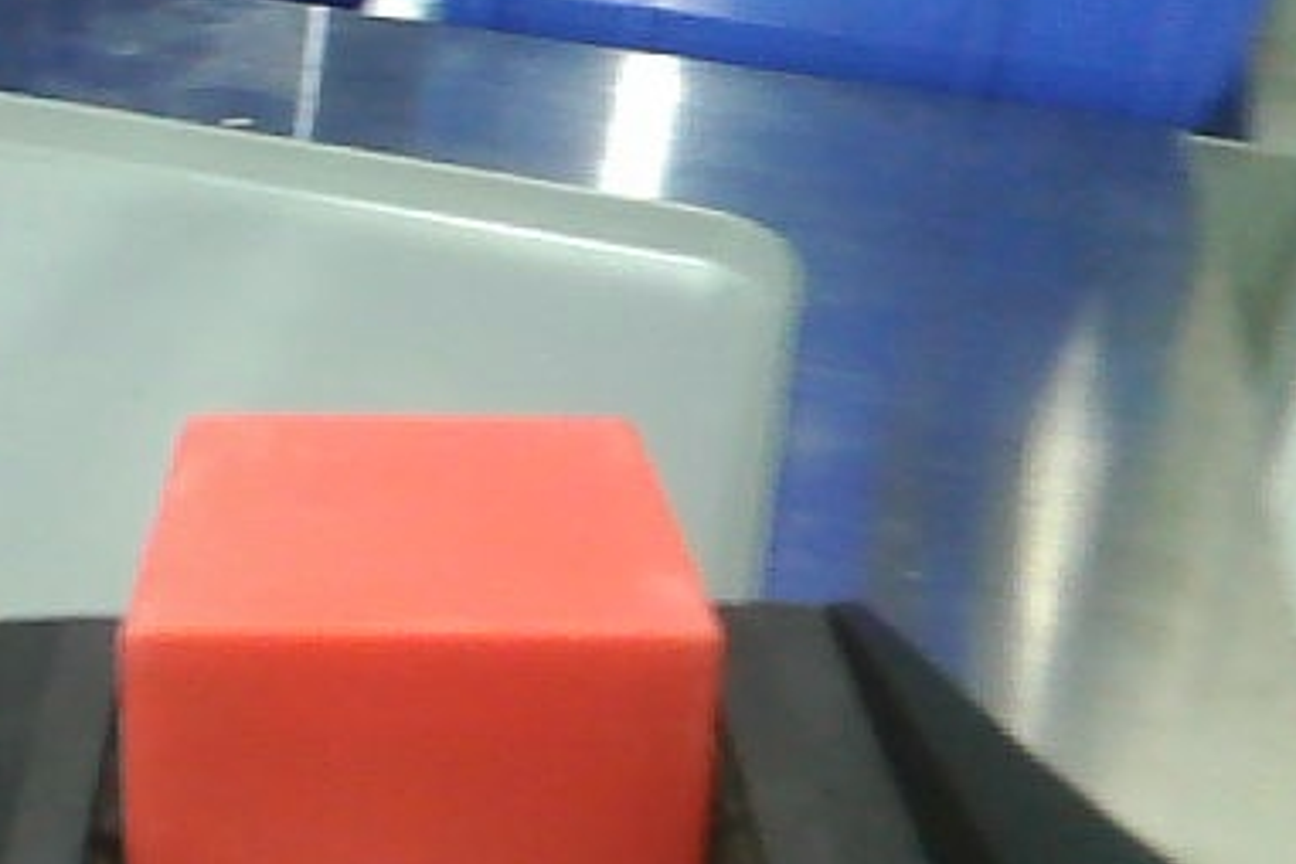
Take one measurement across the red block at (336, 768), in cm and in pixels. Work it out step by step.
True size ≈ 3.2 cm
Endpoints: (120, 768), (712, 768)
Apparent size = 712 - 120 = 592 px
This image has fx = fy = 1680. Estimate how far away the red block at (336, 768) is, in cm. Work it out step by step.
Distance from the camera = focal length * true size / apparent size = 1680 * 3.2 / 592 = 9.1 cm
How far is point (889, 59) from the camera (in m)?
0.659
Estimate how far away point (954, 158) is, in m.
0.610
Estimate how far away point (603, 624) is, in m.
0.091
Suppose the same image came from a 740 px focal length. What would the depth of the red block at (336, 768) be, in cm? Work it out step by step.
Distance from the camera = focal length * true size / apparent size = 740 * 3.2 / 592 = 4.0 cm
